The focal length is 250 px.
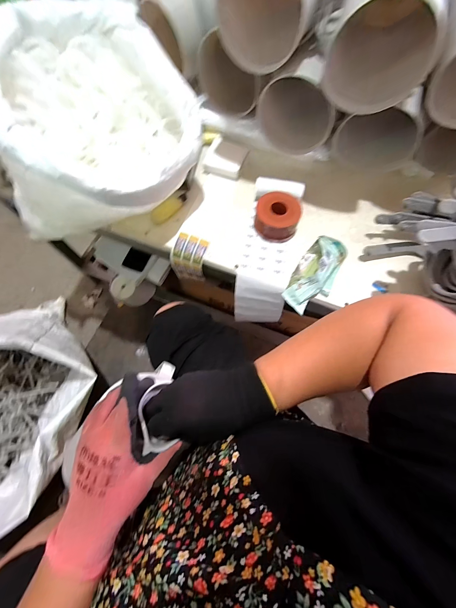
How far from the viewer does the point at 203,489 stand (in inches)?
9.13

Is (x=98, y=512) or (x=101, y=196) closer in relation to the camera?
(x=98, y=512)

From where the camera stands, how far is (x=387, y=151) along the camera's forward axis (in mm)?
618

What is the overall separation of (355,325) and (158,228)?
47.1 cm

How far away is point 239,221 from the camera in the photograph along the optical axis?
1.878ft

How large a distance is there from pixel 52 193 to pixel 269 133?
1.670 ft

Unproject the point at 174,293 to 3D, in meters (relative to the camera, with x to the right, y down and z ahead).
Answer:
(-0.210, -0.039, 0.968)

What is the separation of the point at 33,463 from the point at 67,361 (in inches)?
10.09

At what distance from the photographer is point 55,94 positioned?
1.546ft

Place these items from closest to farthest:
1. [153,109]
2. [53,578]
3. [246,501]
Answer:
[246,501]
[53,578]
[153,109]

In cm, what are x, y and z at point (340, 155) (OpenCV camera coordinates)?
(28.9, -38.3, 63.9)

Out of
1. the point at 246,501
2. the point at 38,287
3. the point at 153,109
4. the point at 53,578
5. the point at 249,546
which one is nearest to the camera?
the point at 249,546

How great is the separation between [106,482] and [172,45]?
80.7 centimetres

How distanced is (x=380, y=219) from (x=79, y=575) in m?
0.699

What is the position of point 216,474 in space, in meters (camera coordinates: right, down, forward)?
(-0.010, 0.159, 0.231)

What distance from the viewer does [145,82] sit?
1.654ft

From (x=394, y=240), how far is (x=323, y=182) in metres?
0.240

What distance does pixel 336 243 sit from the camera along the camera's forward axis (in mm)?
526

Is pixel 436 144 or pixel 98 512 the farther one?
pixel 436 144

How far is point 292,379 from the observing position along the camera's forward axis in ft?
0.856

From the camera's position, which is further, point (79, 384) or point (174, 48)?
point (79, 384)

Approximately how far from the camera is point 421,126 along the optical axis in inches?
18.71

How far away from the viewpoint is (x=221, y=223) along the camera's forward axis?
0.568m
